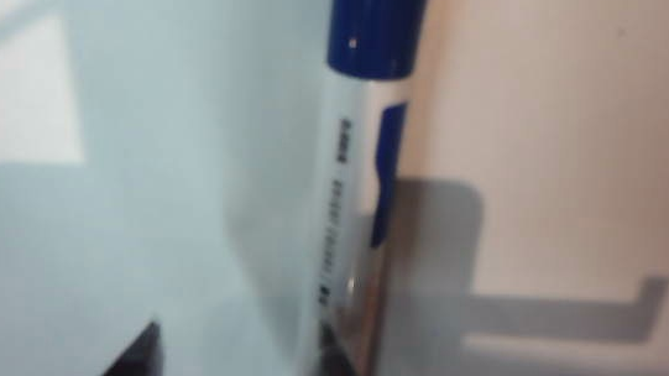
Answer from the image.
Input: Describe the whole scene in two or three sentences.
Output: A blurry close-up shows a white marker with a blue cap and blurred dark print along its barrel. The surface behind it is pale bluish on the left and beige on the right, with grey shadows on the right. Two dark pointed tips, probably the gripper's fingers, poke in at the bottom edge.
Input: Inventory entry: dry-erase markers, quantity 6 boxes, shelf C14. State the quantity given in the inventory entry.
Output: 6 boxes
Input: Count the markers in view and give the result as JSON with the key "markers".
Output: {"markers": 1}
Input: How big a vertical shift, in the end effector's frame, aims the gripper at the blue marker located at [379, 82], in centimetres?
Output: 4.0 up
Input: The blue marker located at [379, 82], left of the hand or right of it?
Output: right
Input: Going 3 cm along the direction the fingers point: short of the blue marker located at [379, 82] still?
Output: no
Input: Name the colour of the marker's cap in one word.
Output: Blue
